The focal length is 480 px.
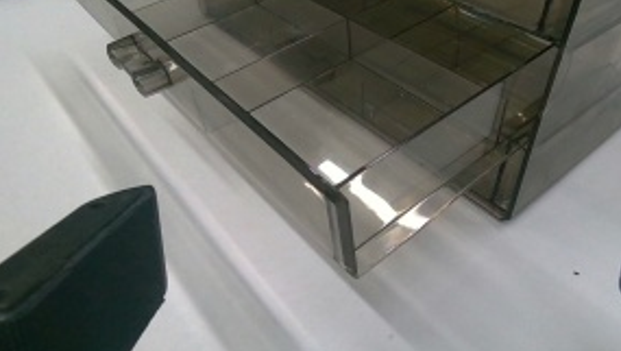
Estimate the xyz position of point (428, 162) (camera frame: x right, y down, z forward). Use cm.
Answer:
(3.0, -0.3, 11.9)

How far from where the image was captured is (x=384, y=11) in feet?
0.56

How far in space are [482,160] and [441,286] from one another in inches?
1.72

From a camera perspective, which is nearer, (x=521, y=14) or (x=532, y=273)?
(x=521, y=14)

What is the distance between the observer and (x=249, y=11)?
0.827 feet

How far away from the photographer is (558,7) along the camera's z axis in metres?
0.12

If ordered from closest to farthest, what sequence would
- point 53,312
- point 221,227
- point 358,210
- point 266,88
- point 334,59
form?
point 53,312 → point 358,210 → point 221,227 → point 334,59 → point 266,88

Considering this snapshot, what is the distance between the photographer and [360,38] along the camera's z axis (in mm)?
189

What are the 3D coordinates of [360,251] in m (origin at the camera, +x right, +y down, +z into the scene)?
(0.012, 0.018, 0.115)

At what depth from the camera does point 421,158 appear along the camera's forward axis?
11.6 cm

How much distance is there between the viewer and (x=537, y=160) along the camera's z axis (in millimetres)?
152

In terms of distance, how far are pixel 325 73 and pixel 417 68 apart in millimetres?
58

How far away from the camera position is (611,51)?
0.14 metres

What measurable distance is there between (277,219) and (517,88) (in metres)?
0.10

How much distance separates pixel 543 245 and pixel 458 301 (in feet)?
0.13

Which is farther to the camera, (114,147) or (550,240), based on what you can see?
(114,147)

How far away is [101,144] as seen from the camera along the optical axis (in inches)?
8.64
